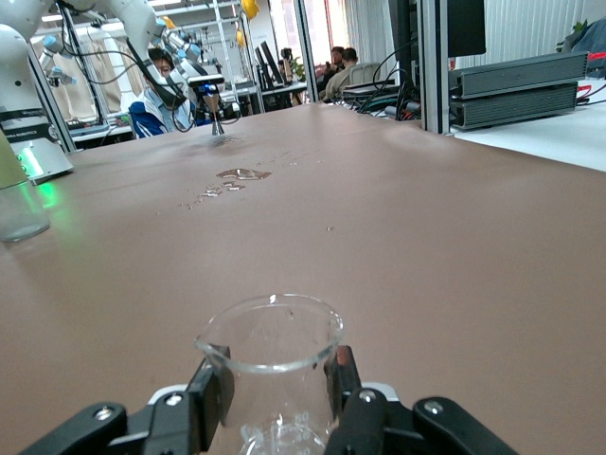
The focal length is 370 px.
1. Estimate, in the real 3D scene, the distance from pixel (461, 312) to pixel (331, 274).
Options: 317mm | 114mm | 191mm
114mm
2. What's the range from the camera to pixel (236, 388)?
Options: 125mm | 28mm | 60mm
125mm
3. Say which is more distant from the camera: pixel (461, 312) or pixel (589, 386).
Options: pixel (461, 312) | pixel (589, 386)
pixel (461, 312)
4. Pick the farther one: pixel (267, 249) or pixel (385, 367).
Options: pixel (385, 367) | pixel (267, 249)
pixel (267, 249)
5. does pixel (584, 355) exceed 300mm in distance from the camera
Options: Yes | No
No
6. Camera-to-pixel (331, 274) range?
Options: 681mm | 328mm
328mm
